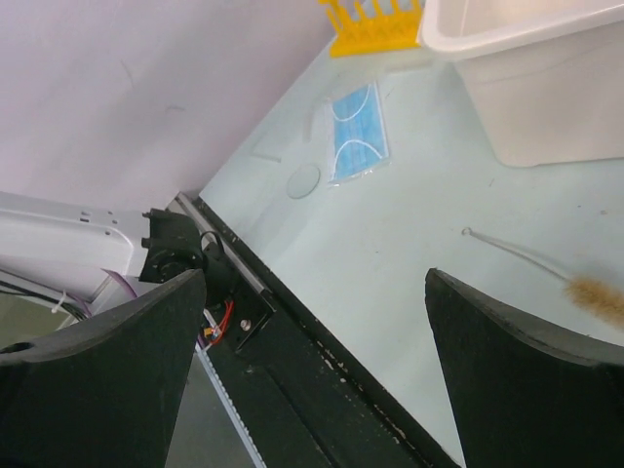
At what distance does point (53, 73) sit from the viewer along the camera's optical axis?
0.574 m

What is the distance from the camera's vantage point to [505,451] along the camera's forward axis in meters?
0.088

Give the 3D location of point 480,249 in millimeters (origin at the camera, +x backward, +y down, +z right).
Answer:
(-378, 12, 163)

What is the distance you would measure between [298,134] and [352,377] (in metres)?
0.416

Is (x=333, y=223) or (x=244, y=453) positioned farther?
(x=333, y=223)

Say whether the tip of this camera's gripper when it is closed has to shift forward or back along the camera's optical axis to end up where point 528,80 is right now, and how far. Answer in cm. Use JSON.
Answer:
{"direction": "forward", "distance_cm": 14.3}

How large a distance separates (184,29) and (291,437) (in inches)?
25.48

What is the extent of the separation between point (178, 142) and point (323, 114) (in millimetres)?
289

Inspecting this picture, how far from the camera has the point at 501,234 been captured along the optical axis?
37.3 centimetres

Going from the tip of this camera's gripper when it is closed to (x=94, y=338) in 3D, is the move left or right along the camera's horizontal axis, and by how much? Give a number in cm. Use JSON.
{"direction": "left", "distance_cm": 4.7}

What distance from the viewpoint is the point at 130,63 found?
0.624 m

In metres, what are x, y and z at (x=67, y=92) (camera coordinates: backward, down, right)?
(-0.594, -0.228, -0.392)

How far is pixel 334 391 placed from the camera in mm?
386

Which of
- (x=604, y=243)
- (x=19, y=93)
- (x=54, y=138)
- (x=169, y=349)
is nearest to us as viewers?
(x=169, y=349)

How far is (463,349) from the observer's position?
112mm

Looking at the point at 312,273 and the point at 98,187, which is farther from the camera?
the point at 98,187

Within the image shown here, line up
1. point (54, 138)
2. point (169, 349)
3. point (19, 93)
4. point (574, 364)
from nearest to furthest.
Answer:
point (574, 364)
point (169, 349)
point (19, 93)
point (54, 138)

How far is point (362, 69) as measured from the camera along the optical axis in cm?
64.0

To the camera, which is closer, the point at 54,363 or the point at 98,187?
the point at 54,363

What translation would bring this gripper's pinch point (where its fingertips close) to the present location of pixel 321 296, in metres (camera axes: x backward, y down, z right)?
(-0.308, 0.055, 0.007)

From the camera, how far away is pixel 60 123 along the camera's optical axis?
1.994ft

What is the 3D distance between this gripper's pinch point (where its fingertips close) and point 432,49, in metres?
0.230

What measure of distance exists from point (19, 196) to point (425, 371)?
42.6 cm

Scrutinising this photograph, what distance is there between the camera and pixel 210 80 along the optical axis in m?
0.706

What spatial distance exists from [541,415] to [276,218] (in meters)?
0.514

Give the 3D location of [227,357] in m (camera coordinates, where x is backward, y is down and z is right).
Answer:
(-0.485, 0.153, -0.113)

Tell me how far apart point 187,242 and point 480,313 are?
40.2 centimetres
